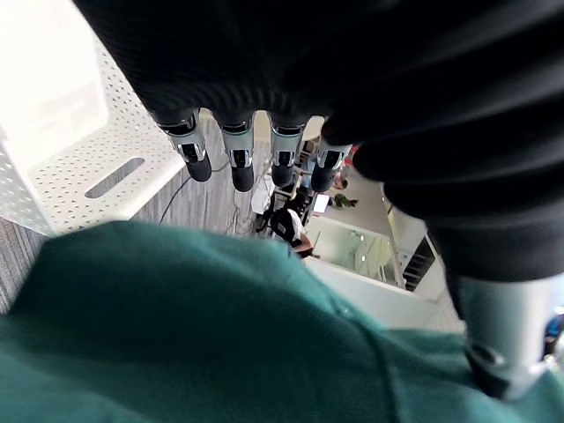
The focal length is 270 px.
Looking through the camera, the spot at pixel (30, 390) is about 10.2cm away.
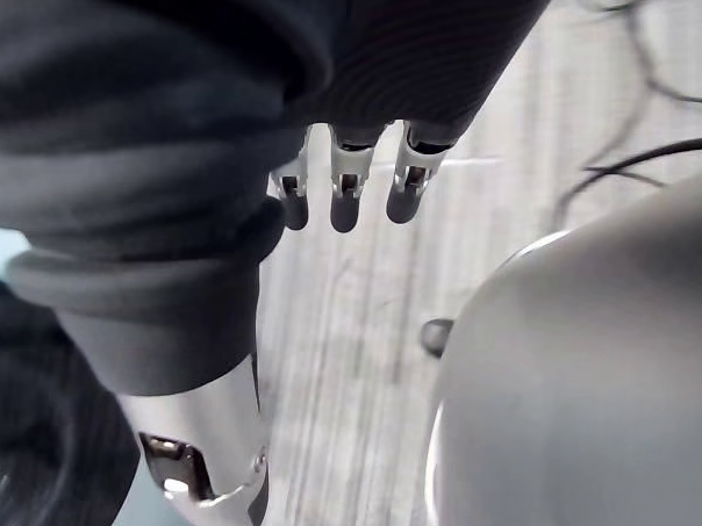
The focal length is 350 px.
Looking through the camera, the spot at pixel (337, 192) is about 15.9cm away.
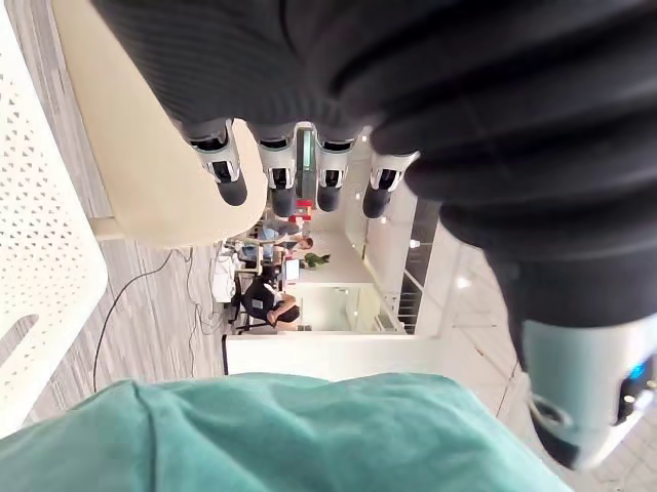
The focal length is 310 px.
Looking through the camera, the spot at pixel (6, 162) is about 24.7cm away.
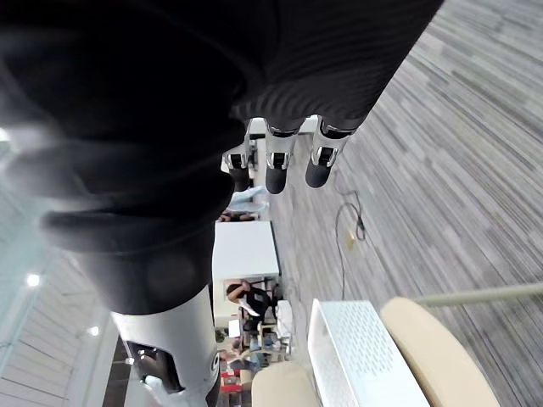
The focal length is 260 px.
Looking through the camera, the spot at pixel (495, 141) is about 72.1cm away.
